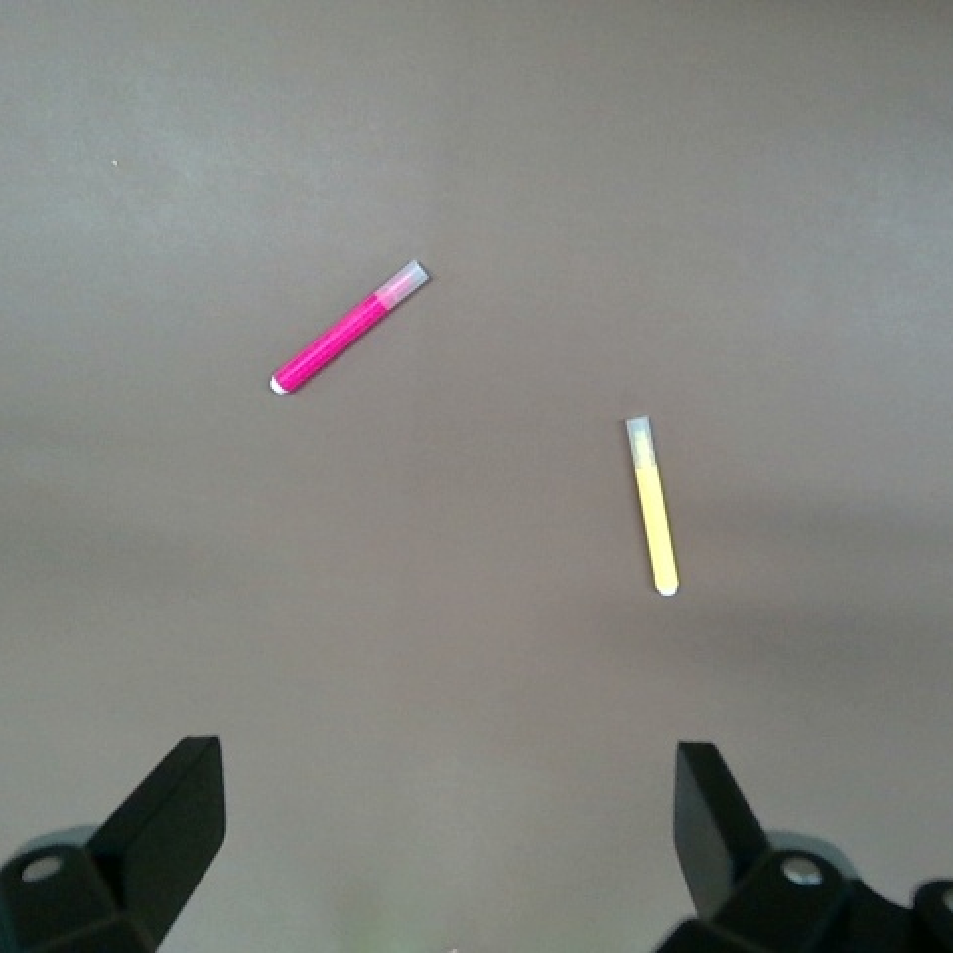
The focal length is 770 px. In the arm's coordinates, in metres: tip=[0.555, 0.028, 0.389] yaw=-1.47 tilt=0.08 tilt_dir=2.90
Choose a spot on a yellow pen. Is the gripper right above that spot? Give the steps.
Yellow pen: pixel (638, 427)
Where the gripper would land: (503, 456)
Offset right in the picture ≈ 0.096 m
Offset up in the picture ≈ 0.020 m
Picture right, in the arm's axes = (cos(yaw), sin(yaw)) = (cos(-1.47), sin(-1.47)) = (0.101, -0.995)
Picture up, in the arm's axes = (-sin(yaw), cos(yaw)) = (0.995, 0.101)
Move = offset right × picture right + offset up × picture up = 0.096 × (0.101, -0.995) + 0.020 × (0.995, 0.101) = (0.030, -0.094) m
Target = tip + move = (0.555, 0.028) + (0.030, -0.094) = (0.585, -0.066) m
Length of the move = √(0.030² + (-0.094)²) = 0.099 m
Lined up (within 0.02 m)? 0.099 ≥ 0.02, so no
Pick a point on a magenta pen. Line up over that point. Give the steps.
Magenta pen: pixel (320, 352)
Where the gripper would land: (503, 456)
Offset right in the picture ≈ -0.125 m
Offset up in the picture ≈ 0.076 m
Picture right, in the arm's axes = (cos(yaw), sin(yaw)) = (cos(-1.47), sin(-1.47)) = (0.101, -0.995)
Picture up, in the arm's axes = (-sin(yaw), cos(yaw)) = (0.995, 0.101)
Move = offset right × picture right + offset up × picture up = -0.125 × (0.101, -0.995) + 0.076 × (0.995, 0.101) = (0.063, 0.132) m
Target = tip + move = (0.555, 0.028) + (0.063, 0.132) = (0.618, 0.160) m
Length of the move = √(0.063² + 0.132²) = 0.146 m
Lined up before the move (within 0.02 m)? 0.146 ≥ 0.02, so no
